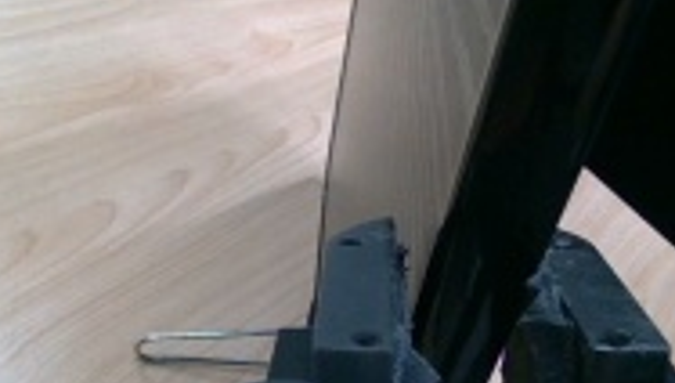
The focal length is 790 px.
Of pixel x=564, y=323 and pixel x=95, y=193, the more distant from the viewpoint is pixel x=95, y=193.
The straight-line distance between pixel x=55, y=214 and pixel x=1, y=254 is 1.3 inches.
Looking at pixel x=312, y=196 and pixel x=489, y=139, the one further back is pixel x=312, y=196.
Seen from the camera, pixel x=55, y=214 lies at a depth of 13.5 inches.
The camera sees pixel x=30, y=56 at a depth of 16.2 inches.
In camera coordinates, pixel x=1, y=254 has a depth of 12.4 inches.
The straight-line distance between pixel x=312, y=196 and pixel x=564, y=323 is 13.8 inches.
